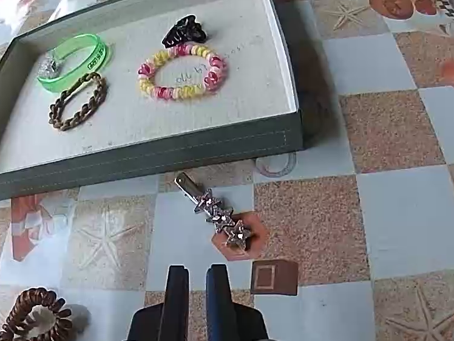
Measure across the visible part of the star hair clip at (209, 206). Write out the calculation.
Real size: about 6.3 cm
Endpoints: (176, 175), (250, 245)
Size in pixels = sqrt((250 - 176)^2 + (245 - 175)^2) = 102 px
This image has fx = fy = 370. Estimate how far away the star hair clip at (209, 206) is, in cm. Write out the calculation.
Distance from the camera = focal length * real size / size in pixels = 370 * 6.3 / 102 = 22.9 cm
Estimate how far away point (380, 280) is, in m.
0.17
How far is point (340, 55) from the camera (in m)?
0.27
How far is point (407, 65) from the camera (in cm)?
24.0
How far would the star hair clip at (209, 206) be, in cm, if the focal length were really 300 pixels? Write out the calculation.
Distance from the camera = focal length * real size / size in pixels = 300 * 6.3 / 102 = 18.5 cm
